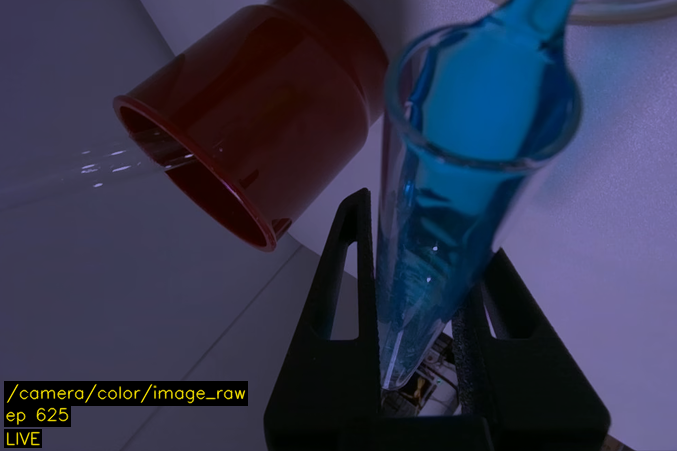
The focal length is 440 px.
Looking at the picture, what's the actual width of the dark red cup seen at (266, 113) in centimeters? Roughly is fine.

approximately 7 cm

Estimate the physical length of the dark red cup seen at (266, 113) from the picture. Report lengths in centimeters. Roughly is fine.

approximately 12 cm

